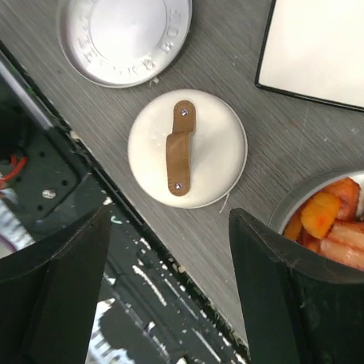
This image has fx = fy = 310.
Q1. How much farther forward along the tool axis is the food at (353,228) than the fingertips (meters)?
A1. approximately 0.034 meters

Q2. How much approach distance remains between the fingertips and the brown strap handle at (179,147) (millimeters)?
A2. approximately 100 millimeters

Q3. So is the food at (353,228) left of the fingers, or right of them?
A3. right

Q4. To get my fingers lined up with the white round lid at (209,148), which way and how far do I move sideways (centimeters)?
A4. right 3.3 centimeters

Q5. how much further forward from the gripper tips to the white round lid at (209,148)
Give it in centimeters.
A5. approximately 10.8 centimeters

